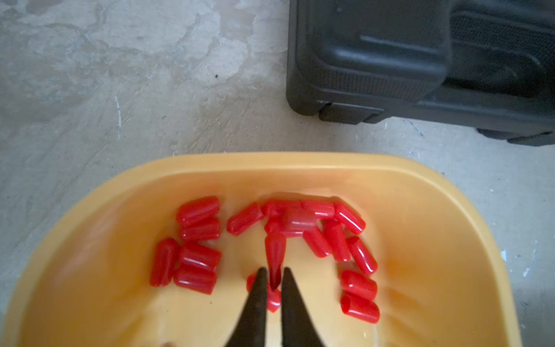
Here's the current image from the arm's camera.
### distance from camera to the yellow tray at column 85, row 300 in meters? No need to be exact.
0.07 metres

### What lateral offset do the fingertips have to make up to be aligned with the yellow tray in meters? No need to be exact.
left by 0.07 metres

